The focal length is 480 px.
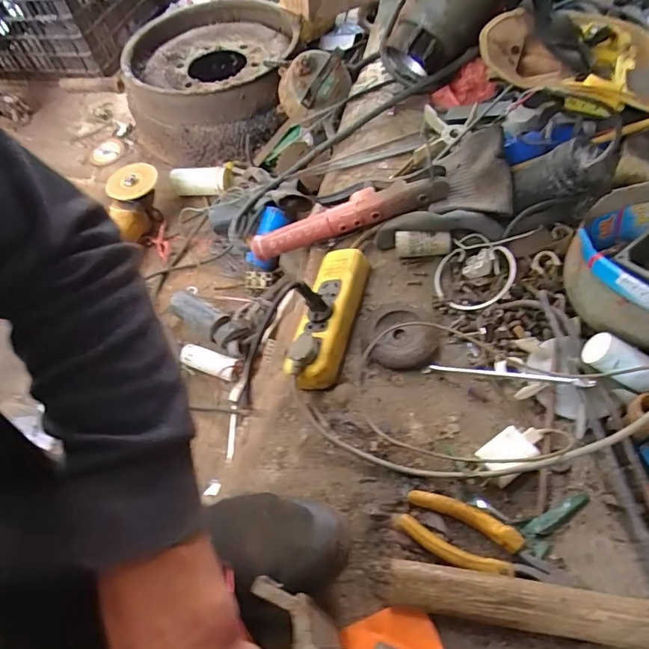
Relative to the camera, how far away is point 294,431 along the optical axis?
0.524m

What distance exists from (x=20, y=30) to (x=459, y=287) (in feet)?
5.061

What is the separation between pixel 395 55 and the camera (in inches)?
31.87

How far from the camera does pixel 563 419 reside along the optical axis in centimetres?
48.7

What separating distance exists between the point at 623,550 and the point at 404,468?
0.650 ft

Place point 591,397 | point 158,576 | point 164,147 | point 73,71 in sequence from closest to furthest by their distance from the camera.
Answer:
point 158,576 → point 591,397 → point 164,147 → point 73,71

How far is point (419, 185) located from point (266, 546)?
45.0 cm

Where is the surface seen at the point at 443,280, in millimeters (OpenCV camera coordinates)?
(151, -56, 612)

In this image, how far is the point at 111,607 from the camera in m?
0.226

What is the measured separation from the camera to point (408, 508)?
1.505 ft

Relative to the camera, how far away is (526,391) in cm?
49.2

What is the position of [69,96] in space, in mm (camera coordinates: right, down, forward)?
(-768, -689, 1445)

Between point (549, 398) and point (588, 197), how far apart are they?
0.246 meters

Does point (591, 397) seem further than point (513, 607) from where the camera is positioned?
Yes

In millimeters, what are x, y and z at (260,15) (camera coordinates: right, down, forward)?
(-165, -800, 1240)

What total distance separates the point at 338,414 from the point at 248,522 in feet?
0.499

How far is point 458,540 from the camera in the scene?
0.439 meters

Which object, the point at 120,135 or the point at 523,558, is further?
the point at 120,135

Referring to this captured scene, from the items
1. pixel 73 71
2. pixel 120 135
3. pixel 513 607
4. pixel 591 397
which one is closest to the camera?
pixel 513 607

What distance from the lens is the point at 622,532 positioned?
42.5 cm

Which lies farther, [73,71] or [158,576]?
[73,71]

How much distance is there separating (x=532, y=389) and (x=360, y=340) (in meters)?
0.199

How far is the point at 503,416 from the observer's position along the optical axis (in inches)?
19.73
